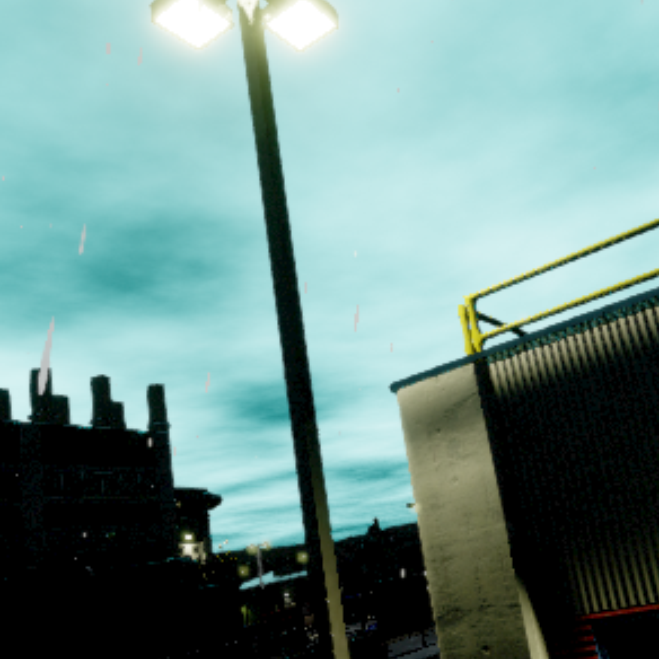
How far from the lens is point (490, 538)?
20.4ft

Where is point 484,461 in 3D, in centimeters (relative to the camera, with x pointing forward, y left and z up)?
(640, -145, -122)

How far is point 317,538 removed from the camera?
6.53 meters

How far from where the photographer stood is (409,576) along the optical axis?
36588 mm

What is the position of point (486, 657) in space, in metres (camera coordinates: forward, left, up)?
(6.02, -1.40, -2.90)

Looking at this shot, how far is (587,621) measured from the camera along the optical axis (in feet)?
18.6

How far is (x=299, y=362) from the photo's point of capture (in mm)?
7126

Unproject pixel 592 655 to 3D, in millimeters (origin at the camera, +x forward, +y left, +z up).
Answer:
(5590, -2217, -2756)

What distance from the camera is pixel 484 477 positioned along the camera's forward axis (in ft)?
20.9

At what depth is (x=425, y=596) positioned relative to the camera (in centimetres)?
3686

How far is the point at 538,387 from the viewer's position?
6397 millimetres

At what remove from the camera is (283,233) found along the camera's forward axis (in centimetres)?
762
